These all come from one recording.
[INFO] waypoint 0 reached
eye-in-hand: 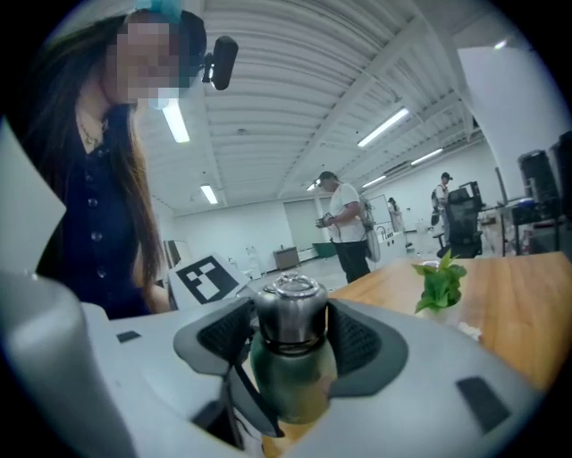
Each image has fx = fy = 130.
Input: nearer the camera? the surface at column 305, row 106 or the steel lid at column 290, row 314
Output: steel lid at column 290, row 314
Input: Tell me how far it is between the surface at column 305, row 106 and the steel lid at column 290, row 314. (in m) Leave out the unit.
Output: 2.27
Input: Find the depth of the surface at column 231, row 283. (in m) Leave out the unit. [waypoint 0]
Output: 0.15
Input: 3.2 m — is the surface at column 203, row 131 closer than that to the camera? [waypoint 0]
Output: Yes.
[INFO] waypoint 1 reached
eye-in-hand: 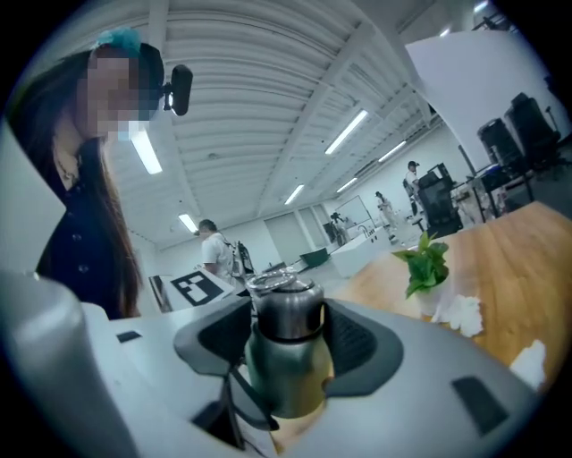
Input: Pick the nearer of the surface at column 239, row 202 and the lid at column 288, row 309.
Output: lid at column 288, row 309
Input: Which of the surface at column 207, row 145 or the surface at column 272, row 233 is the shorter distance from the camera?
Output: surface at column 207, row 145
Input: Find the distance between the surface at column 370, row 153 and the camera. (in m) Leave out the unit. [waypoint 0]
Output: 2.93
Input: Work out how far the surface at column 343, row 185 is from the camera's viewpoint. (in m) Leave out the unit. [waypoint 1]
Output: 4.70
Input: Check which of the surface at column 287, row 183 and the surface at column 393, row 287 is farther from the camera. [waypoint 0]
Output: surface at column 287, row 183
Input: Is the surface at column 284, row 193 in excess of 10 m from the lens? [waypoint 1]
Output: No.
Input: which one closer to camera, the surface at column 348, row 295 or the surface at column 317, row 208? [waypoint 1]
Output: surface at column 348, row 295
